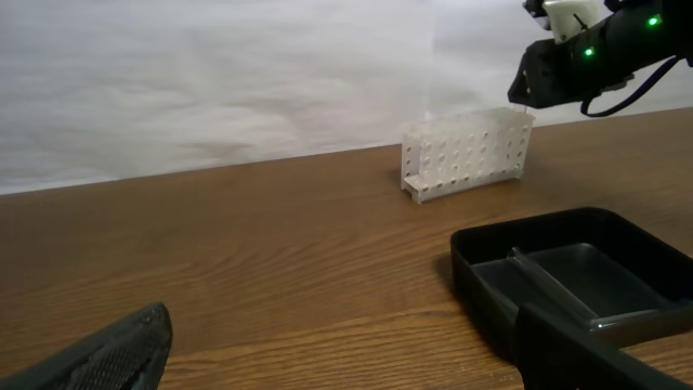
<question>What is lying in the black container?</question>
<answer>A clear, tube-like object is lying in the black container.</answer>
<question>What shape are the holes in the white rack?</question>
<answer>The holes are round.</answer>
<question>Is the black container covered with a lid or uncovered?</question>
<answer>It is uncovered, with its top open.</answer>
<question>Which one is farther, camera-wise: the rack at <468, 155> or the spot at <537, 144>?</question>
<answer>The spot at <537, 144>.</answer>
